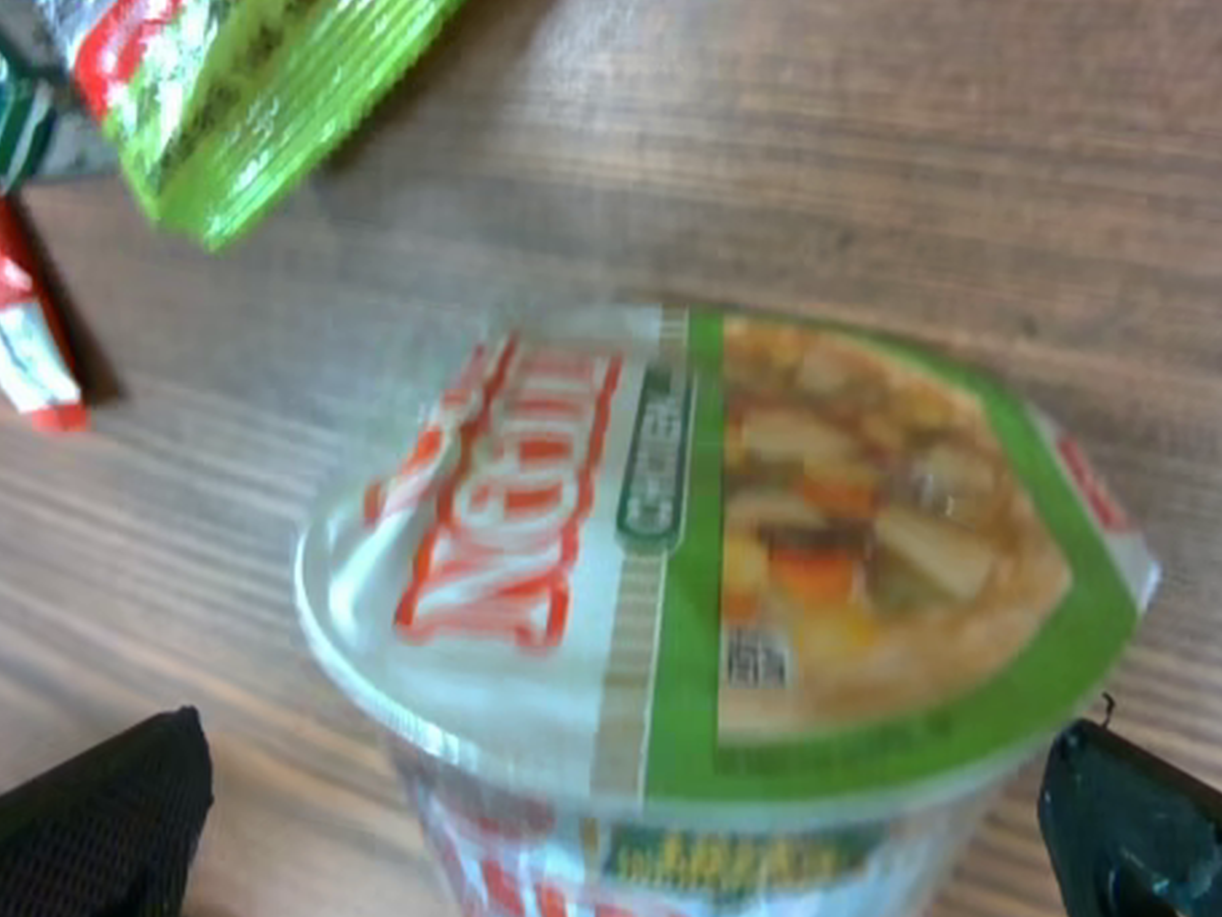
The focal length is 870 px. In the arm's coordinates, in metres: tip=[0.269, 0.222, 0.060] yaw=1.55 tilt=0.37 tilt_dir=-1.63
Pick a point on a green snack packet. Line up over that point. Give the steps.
Green snack packet: pixel (237, 54)
Going straight down, the gripper lands at: (772, 485)
Gap right in the image ≈ -0.079 m
Gap up in the image ≈ 0.070 m
Image right, in the arm's axes = (cos(yaw), sin(yaw)) = (cos(1.55), sin(1.55)) = (0.021, 1.000)
Image up, in the arm's axes = (-sin(yaw), cos(yaw)) = (-1.000, 0.021)
Move = gap right · image right + gap up · image up = -0.079 · (0.021, 1.000) + 0.070 · (-1.000, 0.021) = (-0.072, -0.078) m
New position = tip + move = (0.269, 0.222) + (-0.072, -0.078) = (0.197, 0.144) m
Length of the move = √((-0.072)² + (-0.078)²) = 0.106 m
Lined up already (within 0.02 m)? 0.106 ≥ 0.02, so no
